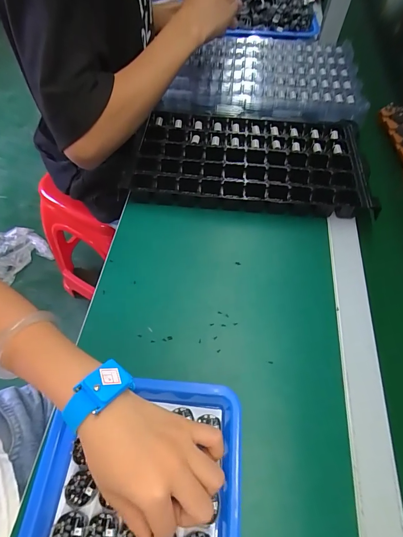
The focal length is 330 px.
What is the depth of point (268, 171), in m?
0.503
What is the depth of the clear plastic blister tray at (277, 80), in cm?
62.0
